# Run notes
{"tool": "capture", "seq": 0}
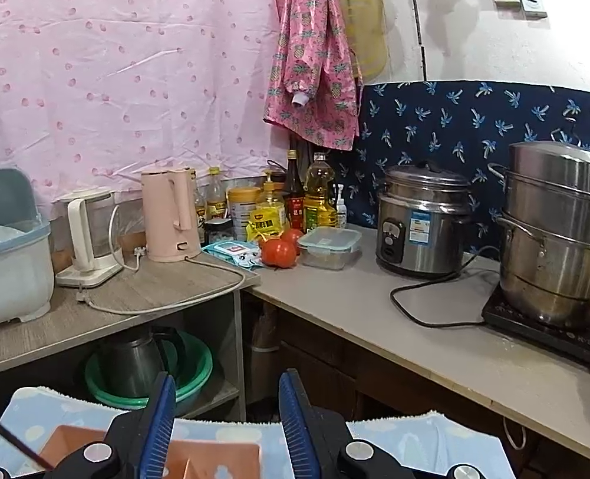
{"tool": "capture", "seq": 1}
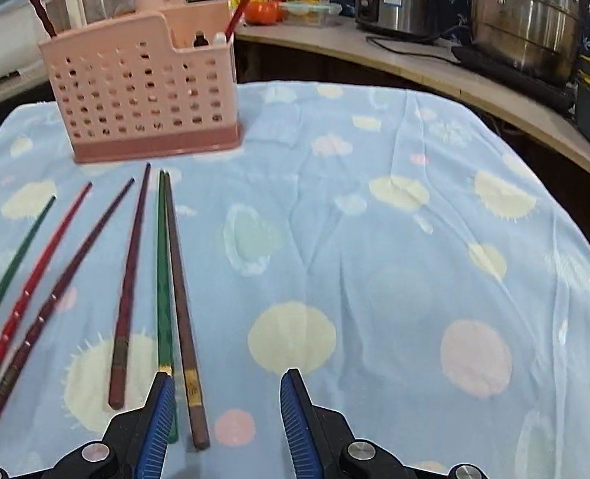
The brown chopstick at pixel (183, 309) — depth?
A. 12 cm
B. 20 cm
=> B
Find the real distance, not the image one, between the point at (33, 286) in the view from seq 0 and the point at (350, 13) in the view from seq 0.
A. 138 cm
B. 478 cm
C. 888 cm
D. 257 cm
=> A
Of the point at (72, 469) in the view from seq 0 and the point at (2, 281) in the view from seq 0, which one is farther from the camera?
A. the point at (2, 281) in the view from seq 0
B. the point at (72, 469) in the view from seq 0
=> A
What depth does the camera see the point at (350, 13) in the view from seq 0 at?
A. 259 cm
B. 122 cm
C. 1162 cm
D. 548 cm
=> B
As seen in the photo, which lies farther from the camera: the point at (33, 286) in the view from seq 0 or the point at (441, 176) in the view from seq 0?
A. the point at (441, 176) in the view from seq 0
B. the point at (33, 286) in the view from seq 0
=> A
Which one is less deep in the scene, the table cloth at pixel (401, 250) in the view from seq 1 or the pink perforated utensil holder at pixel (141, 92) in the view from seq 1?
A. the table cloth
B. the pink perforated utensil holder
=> A
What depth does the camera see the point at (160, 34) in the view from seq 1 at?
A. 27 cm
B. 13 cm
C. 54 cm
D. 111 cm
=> A
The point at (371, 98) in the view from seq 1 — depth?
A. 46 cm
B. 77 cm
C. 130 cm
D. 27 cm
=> A
